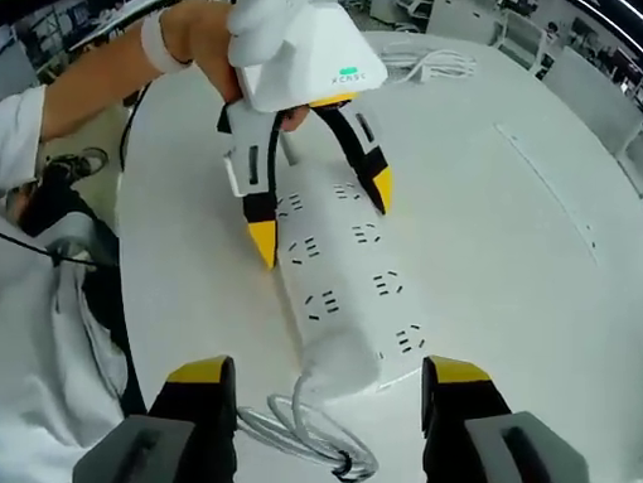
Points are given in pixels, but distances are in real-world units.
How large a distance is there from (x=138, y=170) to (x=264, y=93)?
27.5 centimetres

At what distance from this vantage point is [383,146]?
305 millimetres

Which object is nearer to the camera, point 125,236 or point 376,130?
point 376,130

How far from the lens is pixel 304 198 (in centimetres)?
22.6

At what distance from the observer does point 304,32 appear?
9.2cm

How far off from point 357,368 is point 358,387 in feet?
0.045

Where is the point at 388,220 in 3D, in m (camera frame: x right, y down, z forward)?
(0.066, -0.021, 0.255)

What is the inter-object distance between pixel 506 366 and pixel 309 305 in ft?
0.634

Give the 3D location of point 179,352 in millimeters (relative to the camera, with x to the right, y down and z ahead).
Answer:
(-121, 93, 189)

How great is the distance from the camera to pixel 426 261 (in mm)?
234

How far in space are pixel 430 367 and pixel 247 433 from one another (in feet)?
0.491

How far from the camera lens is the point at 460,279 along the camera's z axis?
0.741 ft

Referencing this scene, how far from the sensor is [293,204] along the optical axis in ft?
0.735

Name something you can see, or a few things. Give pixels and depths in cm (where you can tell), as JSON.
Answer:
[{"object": "white cord", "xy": [305, 434]}, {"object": "strip", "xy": [342, 273], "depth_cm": 19.6}]

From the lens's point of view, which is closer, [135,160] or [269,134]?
[269,134]

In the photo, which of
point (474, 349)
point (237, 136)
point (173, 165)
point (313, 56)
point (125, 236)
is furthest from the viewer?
point (173, 165)

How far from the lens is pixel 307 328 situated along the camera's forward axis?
0.606 feet

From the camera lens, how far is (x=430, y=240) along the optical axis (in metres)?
0.245
